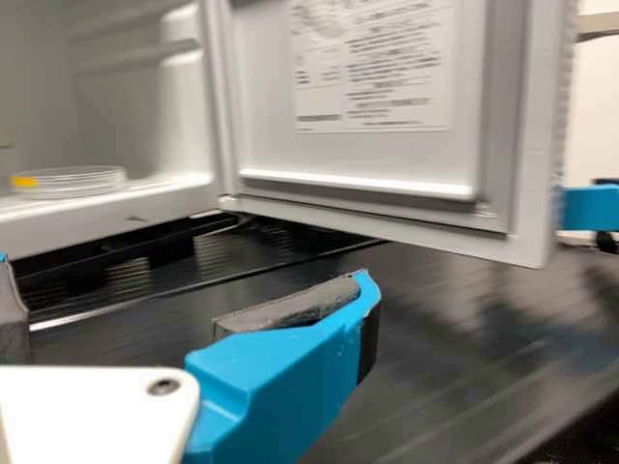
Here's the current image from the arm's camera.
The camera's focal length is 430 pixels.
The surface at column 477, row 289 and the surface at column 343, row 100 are 0.184 metres apart.
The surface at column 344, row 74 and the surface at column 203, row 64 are 0.190 metres apart.
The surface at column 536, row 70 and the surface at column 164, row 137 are 0.416 metres apart.
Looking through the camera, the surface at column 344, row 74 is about 0.345 metres away.
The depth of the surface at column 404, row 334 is 0.281 metres.
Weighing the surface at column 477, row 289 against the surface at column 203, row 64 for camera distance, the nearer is the surface at column 477, row 289.
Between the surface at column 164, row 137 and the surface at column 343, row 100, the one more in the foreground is the surface at column 343, row 100.
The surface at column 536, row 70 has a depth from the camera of 0.244 metres.
